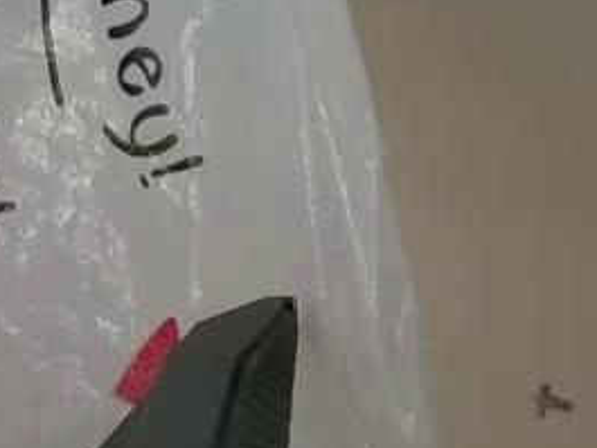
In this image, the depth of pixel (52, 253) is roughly 128 millimeters.
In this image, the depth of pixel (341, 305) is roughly 121 millimeters.
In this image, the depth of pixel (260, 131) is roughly 128 millimeters.
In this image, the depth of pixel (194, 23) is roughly 135 millimeters.
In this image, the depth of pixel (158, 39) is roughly 135 millimeters.
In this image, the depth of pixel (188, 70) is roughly 133 millimeters.
